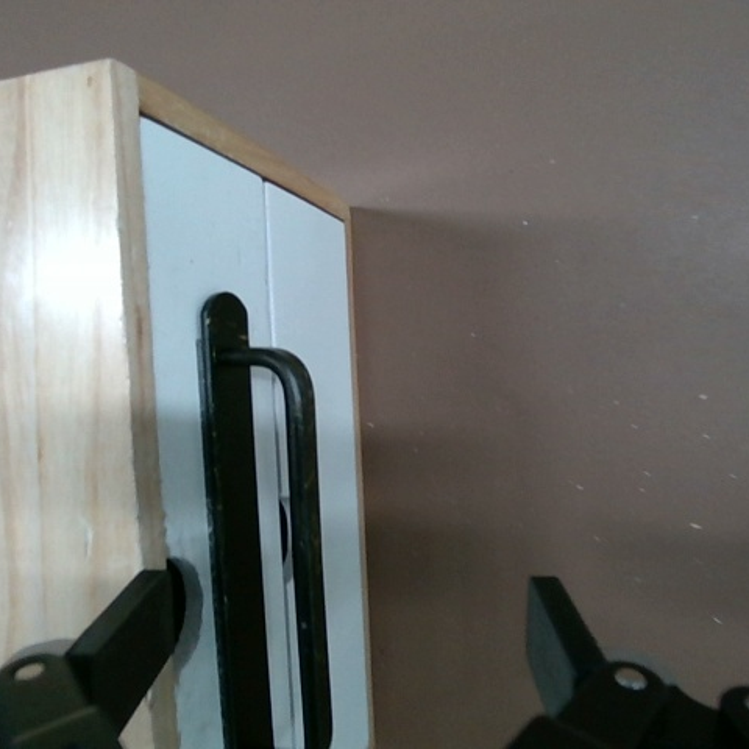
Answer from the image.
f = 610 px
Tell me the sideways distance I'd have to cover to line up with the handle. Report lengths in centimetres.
4.6 centimeters to the left.
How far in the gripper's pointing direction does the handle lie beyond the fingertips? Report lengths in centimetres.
5.2 centimeters.
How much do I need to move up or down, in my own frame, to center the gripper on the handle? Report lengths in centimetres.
3.7 centimeters up.
